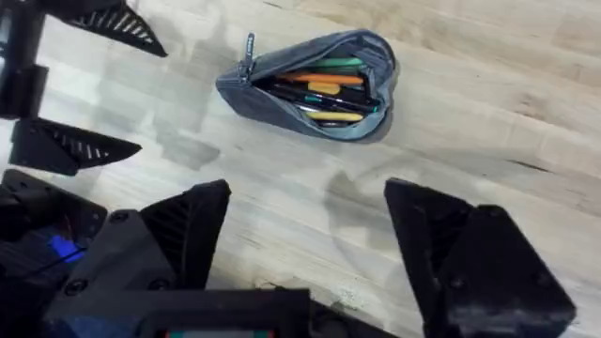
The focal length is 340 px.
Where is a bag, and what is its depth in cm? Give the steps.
Pixel: (259, 106)
Edges: (216, 84), (392, 84)
Size in the image = 392 - 216 = 176 px
True size ≈ 22.2 cm
Distance = focal length × true size / size in the image = 340 × 22.2 / 176 = 42.9 cm
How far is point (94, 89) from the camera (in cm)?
55.2
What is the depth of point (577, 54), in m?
0.42
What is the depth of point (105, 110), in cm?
54.9
